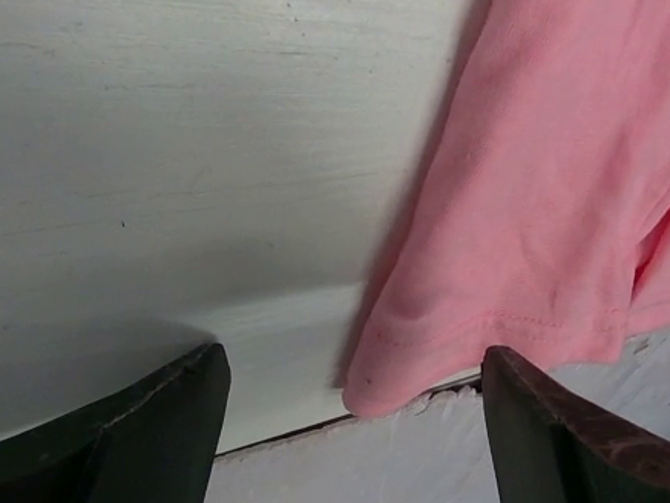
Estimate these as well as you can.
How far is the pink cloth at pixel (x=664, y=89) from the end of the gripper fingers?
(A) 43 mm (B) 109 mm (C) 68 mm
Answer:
B
